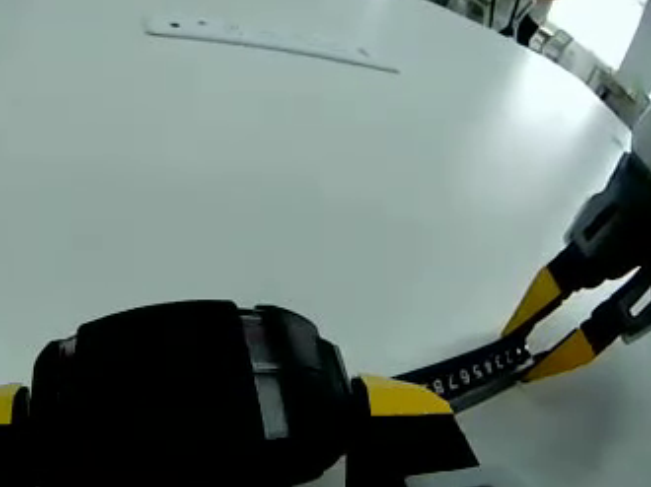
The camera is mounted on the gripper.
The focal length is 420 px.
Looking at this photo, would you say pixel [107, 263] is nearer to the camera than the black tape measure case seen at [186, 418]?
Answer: no
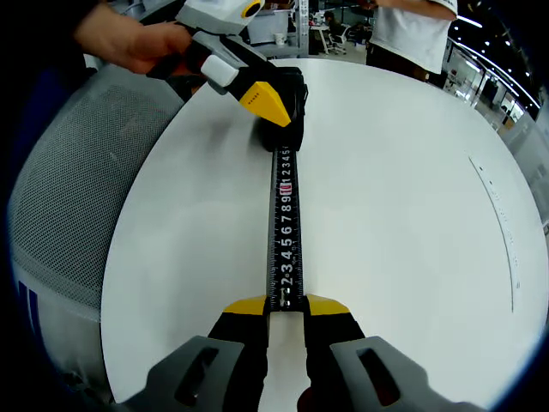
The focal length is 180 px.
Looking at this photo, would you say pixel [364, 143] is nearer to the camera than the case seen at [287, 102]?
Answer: no
